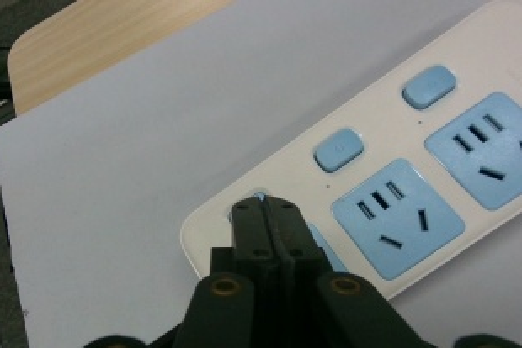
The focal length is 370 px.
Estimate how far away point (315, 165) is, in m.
0.145
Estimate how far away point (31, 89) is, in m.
0.274
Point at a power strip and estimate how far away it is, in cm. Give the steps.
Location: (442, 152)
Edge pixels: (350, 99), (458, 253)
Span in the image = sqrt((458 - 350)**2 + (253 - 99)**2) = 188 px
Physical span ~ 7.0 cm
Distance from the camera = focal length * physical span / span in the image = 370 * 7.0 / 188 = 13.8 cm
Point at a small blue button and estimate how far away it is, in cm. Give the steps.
Location: (431, 84)
Edge pixels: (408, 100), (450, 72)
Span in the image = sqrt((450 - 408)**2 + (100 - 72)**2) = 50 px
Physical span ~ 1.9 cm
Distance from the camera = focal length * physical span / span in the image = 370 * 1.9 / 50 = 14.1 cm
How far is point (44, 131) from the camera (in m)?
0.229
